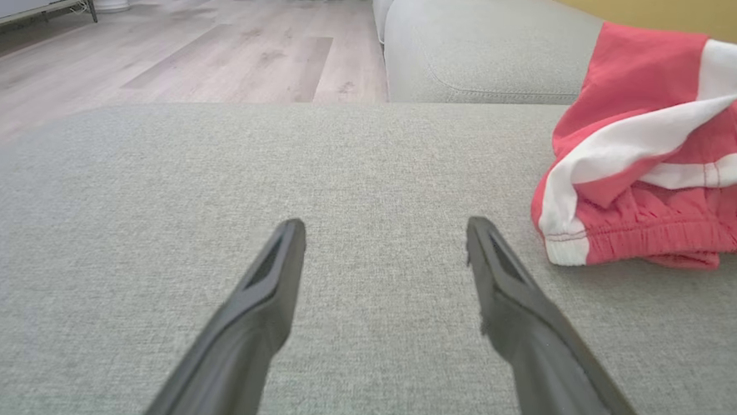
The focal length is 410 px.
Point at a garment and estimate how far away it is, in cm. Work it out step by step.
Location: (696, 172)
Endpoints: (703, 268), (709, 38)
Span in pixels = √((709 - 703)² + (268 - 38)²) = 230 px
True span ≈ 10.8 cm
Distance = focal length · true span / span in pixels = 410 · 10.8 / 230 = 19.3 cm
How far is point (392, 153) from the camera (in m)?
0.30
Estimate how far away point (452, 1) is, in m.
1.09
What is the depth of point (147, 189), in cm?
26.3
